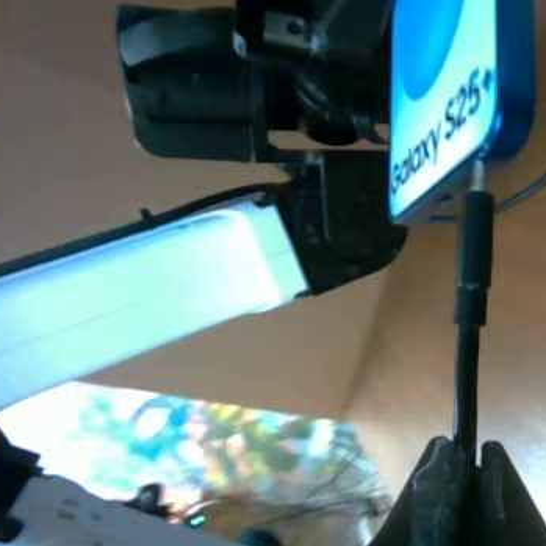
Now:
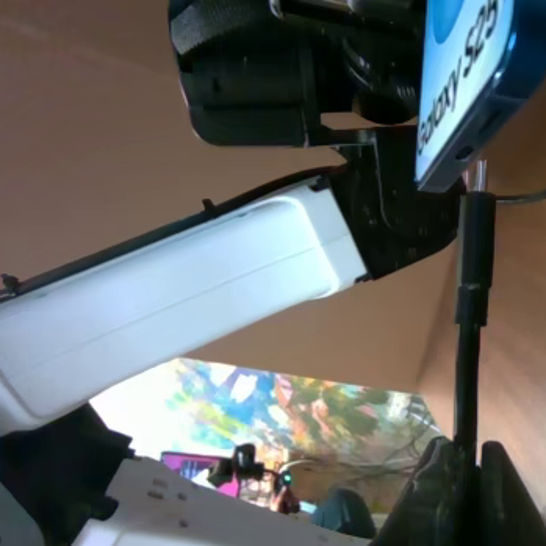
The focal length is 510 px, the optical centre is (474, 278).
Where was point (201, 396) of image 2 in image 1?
[100, 433]
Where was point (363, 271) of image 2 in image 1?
[304, 286]
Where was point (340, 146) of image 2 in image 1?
[285, 164]
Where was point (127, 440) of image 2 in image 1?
[35, 457]
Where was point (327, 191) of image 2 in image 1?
[272, 208]
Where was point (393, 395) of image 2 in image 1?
[316, 428]
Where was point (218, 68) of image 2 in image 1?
[166, 82]
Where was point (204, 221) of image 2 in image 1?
[140, 230]
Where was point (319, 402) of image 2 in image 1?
[236, 438]
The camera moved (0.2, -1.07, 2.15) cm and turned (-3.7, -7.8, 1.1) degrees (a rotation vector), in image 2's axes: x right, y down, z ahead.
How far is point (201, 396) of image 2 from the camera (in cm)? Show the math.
In image 1: (100, 433)
Lens distortion: small
With the camera's turn undone = (100, 433) rotated by (3.7, 7.8, -1.1) degrees = (205, 392)
Shift in x = 205 - 201 = 4 px, too small to triangulate
Depth ≈ 222.6 cm
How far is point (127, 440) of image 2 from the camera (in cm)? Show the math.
In image 1: (35, 457)
Lens distortion: too large to triangulate
Depth ≈ 30.2 cm
